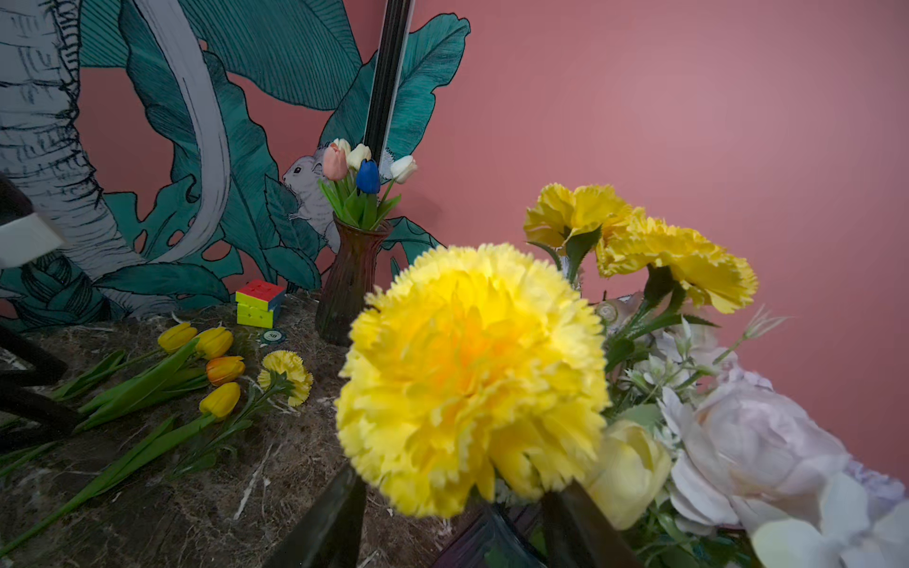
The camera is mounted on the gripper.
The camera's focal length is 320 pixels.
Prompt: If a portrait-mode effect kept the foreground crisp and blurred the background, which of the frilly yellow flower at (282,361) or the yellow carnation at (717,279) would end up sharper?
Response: The yellow carnation.

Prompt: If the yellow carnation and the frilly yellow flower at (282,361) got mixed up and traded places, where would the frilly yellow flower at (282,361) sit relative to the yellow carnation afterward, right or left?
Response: Right.

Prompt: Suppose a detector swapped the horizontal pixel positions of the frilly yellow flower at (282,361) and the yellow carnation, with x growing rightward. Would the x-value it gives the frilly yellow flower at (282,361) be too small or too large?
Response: Too large.

